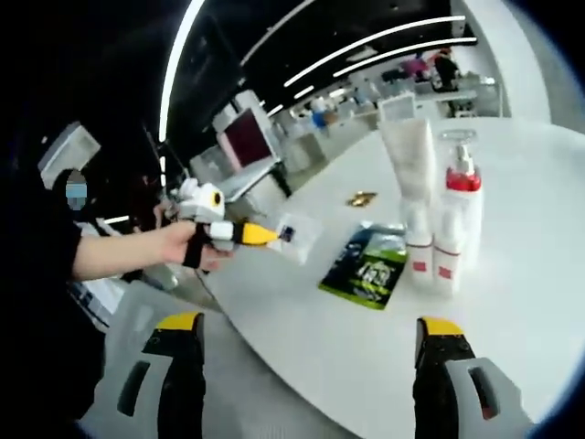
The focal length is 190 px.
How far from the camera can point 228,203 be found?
599 millimetres

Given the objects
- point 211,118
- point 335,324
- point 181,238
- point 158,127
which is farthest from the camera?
point 158,127

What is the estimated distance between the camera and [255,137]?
0.666 metres

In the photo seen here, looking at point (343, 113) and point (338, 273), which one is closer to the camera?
point (338, 273)

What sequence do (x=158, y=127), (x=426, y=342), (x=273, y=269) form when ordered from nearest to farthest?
(x=426, y=342), (x=273, y=269), (x=158, y=127)

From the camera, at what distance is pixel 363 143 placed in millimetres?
878

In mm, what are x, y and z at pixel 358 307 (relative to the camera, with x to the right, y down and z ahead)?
(69, 100, 227)

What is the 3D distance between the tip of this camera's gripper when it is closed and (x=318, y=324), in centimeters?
12.9

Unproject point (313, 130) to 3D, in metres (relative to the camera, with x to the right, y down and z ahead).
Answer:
(0.152, -1.608, 2.849)

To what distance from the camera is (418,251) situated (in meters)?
0.162

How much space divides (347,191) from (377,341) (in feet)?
1.330

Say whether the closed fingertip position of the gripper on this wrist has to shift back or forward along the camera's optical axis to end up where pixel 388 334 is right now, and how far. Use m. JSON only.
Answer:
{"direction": "forward", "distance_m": 0.050}

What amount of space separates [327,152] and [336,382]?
304.1 cm

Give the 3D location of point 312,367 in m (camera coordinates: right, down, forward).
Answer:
(0.009, 0.162, 0.186)

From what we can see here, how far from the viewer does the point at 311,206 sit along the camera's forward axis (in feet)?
1.795

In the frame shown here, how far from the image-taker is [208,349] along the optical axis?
257 mm

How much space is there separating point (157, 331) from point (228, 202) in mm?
575

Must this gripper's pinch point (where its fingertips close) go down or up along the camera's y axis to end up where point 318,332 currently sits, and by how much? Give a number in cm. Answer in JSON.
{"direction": "down", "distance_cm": 7.7}

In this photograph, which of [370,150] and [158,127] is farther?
[158,127]

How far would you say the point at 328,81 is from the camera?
3438mm

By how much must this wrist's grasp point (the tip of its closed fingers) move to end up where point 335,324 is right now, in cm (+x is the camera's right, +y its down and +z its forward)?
(2.7, 6.5, 9.6)

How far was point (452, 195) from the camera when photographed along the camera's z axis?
0.444 feet

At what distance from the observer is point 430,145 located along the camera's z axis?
0.429 ft

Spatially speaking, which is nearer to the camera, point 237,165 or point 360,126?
point 237,165

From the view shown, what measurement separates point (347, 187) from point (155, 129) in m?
3.909

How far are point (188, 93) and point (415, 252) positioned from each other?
1022 mm

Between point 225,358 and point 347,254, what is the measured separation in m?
0.268
